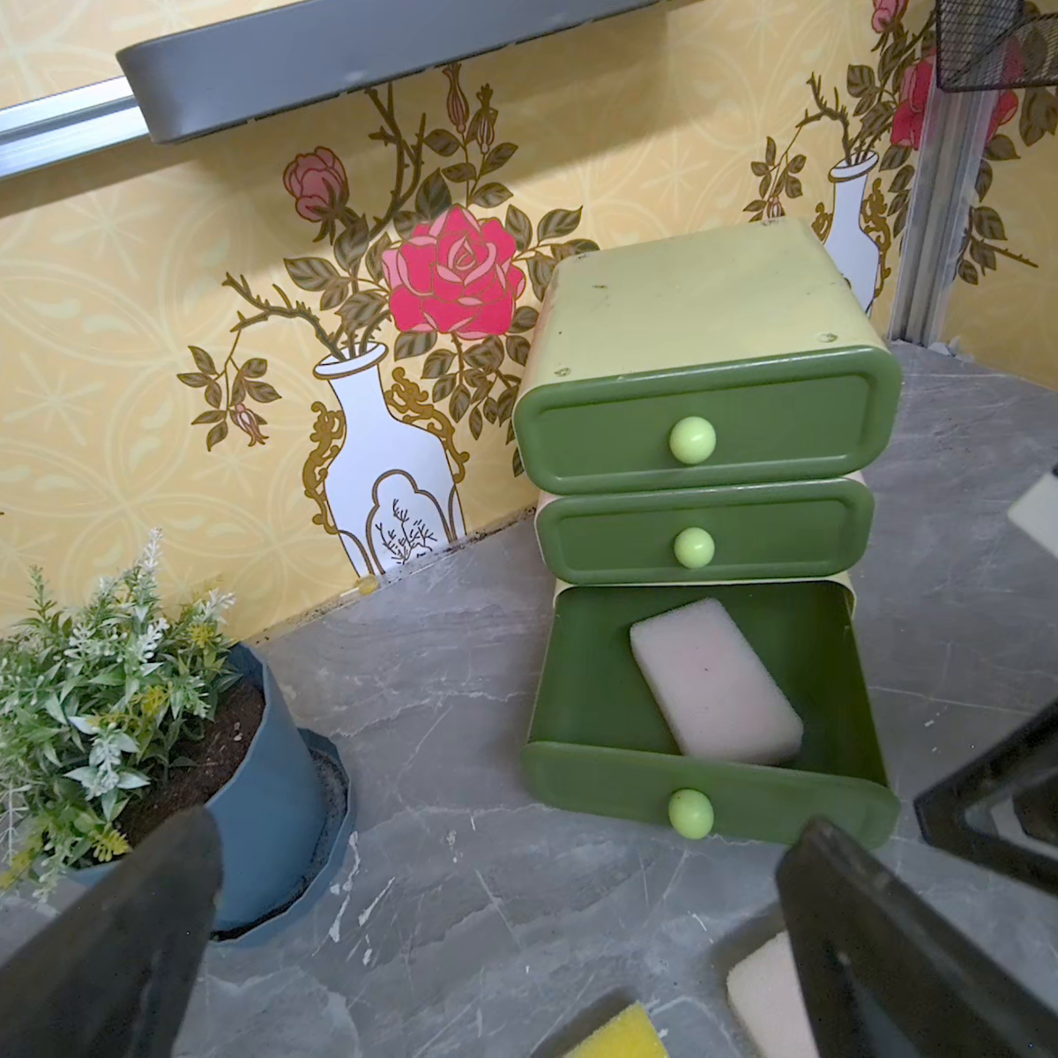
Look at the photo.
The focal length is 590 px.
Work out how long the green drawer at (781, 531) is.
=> About 190 mm.
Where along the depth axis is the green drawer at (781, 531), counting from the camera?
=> About 344 mm.
